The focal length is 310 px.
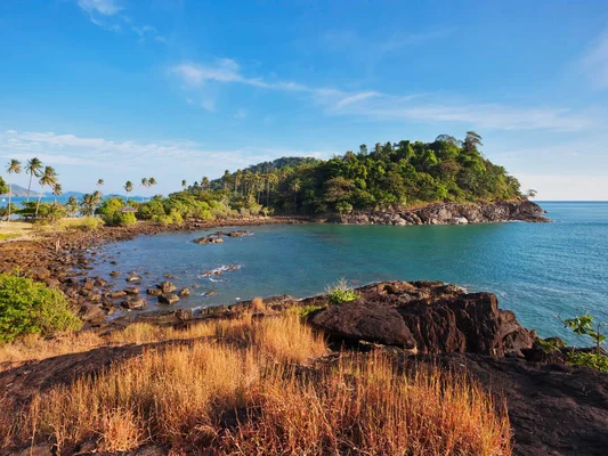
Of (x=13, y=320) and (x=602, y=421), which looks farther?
(x=13, y=320)

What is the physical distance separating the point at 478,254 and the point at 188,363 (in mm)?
43836

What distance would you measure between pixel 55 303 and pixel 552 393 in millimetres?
15824

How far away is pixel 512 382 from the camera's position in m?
5.09

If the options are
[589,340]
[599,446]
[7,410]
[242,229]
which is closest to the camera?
[599,446]

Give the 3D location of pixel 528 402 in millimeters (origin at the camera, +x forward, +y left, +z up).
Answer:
(4334, -3053, -2394)

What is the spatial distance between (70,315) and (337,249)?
3581 cm

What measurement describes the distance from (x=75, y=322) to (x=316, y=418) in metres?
14.8

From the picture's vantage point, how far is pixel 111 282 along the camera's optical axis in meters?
27.2

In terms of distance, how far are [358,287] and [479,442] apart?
22.3 meters

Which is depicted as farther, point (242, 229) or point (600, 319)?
point (242, 229)

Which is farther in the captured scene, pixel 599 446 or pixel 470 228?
pixel 470 228

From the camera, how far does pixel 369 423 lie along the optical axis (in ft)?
10.6

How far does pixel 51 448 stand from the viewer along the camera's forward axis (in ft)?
11.0

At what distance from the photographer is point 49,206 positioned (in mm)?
60723

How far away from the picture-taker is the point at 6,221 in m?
57.1

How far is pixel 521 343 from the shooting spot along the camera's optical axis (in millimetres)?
9323

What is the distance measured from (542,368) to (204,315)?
17.3 meters

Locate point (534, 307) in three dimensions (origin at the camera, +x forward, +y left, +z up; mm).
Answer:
(21881, -15790, -5479)

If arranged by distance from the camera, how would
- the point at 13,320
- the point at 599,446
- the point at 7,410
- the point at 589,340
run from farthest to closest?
the point at 589,340 → the point at 13,320 → the point at 7,410 → the point at 599,446

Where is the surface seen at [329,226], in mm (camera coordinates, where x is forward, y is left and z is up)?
(79801, -6297, 352)

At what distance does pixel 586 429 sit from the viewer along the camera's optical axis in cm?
367

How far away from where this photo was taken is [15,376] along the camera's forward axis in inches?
234
